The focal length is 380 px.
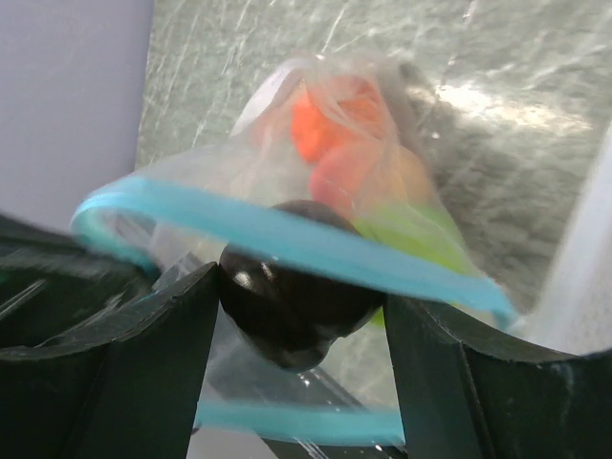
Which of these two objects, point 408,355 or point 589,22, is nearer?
point 408,355

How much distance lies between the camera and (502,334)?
0.081 meters

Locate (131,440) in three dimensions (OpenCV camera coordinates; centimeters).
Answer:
(-3.9, 4.5, 7.9)

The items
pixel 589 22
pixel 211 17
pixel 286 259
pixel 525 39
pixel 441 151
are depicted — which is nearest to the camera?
pixel 286 259

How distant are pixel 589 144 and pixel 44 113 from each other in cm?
67.3

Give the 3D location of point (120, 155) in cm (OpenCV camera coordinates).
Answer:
(-34.1, -12.8, 66.0)

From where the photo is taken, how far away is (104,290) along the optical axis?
0.132 meters

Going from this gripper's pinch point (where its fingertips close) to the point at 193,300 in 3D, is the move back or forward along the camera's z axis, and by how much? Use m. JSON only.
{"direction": "back", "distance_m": 0.034}

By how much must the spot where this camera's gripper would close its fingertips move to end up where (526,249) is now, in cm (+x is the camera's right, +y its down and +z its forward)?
(15.2, -0.4, 10.7)

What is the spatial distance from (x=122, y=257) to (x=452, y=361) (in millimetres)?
115

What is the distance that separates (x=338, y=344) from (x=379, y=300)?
0.247 metres

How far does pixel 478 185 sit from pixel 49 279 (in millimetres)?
262

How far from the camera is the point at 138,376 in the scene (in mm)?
80

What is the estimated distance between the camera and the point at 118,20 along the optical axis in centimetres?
57.5

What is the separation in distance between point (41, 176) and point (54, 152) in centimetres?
4.3

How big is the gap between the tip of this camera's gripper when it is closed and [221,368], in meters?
0.410

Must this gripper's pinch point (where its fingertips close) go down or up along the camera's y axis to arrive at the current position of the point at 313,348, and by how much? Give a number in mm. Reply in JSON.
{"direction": "down", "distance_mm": 26}

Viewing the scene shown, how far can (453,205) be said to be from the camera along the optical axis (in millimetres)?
287

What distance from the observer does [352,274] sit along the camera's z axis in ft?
0.423

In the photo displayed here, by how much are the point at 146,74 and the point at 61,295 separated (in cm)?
57.2

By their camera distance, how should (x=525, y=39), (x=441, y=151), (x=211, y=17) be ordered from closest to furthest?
(x=525, y=39) → (x=441, y=151) → (x=211, y=17)

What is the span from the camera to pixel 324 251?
0.413ft

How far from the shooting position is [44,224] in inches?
24.34

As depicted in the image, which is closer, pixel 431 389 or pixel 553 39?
pixel 431 389

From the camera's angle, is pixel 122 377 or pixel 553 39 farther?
pixel 553 39

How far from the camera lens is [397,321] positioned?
0.389 feet

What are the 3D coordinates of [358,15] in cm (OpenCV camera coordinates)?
(4.0, -18.9, 33.2)
